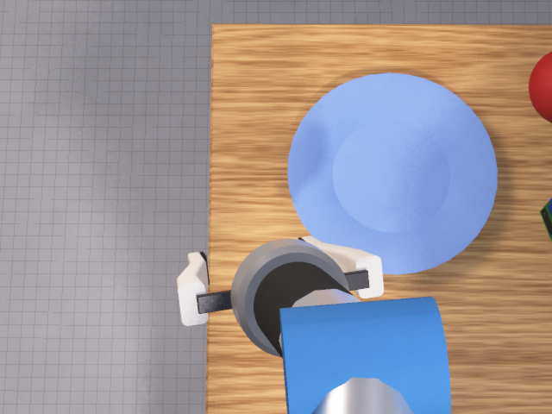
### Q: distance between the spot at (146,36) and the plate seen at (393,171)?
Approximately 83.5 centimeters.

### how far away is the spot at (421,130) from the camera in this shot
Approximately 100.0 centimeters.

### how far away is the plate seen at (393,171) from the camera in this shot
Approximately 99.0 centimeters.

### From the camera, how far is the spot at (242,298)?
Approximately 70.7 centimeters.

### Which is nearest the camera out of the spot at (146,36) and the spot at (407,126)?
The spot at (407,126).

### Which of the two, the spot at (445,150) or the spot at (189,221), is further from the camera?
The spot at (189,221).

